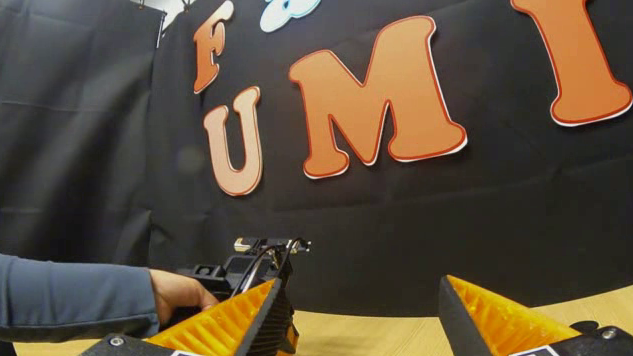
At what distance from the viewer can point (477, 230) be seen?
1.553 feet

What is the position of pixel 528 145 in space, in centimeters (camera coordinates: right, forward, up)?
(32.4, 41.5, 5.0)

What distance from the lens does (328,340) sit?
51.3 centimetres

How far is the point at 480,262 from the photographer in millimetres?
472

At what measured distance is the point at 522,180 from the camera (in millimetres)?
425

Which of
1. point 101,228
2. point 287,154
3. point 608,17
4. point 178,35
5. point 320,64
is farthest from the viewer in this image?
point 178,35

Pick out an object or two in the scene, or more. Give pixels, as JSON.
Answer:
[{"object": "sleeve", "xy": [34, 291]}]

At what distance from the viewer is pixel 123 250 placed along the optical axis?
3.172 ft

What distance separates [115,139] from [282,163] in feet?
2.463

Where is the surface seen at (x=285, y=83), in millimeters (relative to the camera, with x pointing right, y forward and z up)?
(-77, 722, 248)

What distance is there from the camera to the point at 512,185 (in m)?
0.435

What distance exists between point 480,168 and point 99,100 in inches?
49.56

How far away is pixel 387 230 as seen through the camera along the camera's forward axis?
572mm

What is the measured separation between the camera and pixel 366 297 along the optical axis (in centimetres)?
61.0

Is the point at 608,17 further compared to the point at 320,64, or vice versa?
the point at 320,64

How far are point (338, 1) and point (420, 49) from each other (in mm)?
275

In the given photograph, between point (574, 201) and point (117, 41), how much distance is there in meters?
1.583

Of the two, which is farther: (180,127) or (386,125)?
(180,127)
